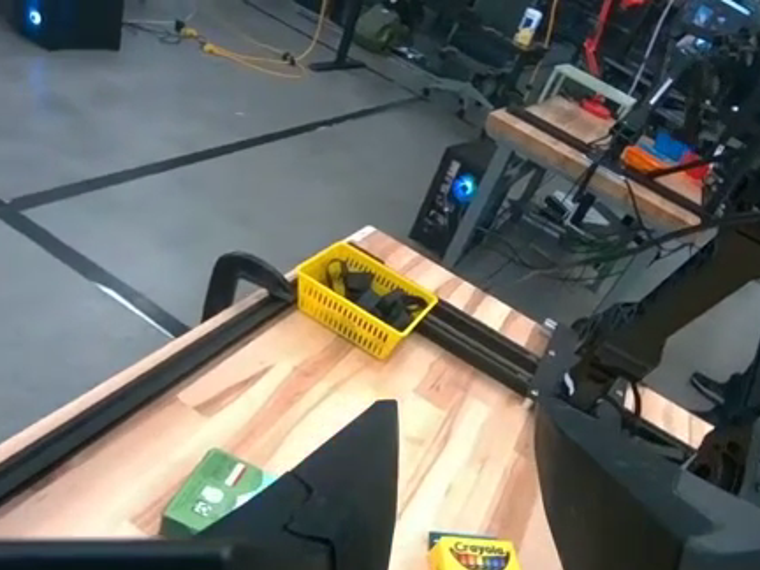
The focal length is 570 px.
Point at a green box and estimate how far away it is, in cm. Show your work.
Location: (224, 482)
Edge pixels: (161, 523), (246, 462)
Size in pixels = sqrt((246 - 161)^2 + (523 - 462)^2) = 105 px
True size ≈ 7.6 cm
Depth = focal length * true size / size in pixels = 570 * 7.6 / 105 = 41.3 cm
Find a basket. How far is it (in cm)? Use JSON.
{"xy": [321, 301], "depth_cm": 67.6}
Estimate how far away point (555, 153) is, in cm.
182.7
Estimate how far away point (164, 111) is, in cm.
287.0
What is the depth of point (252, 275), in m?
0.673
